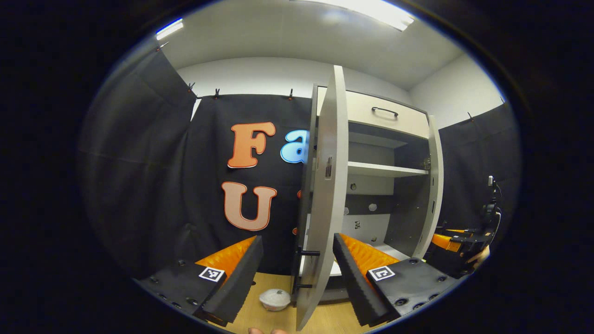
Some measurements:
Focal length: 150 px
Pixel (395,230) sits 24 inches from the camera.
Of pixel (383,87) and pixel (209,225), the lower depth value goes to pixel (209,225).
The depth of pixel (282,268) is 31 inches.
